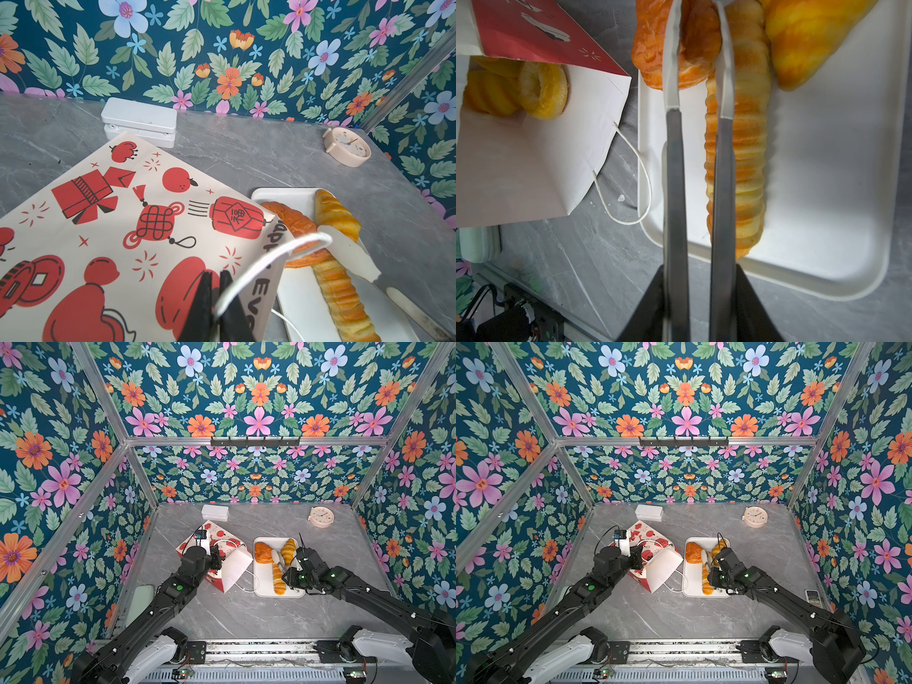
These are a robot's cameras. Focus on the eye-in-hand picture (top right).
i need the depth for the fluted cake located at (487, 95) Roughly 0.307 m.
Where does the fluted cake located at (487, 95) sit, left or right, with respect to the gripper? Should be left.
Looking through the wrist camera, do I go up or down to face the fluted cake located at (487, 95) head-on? Go up.
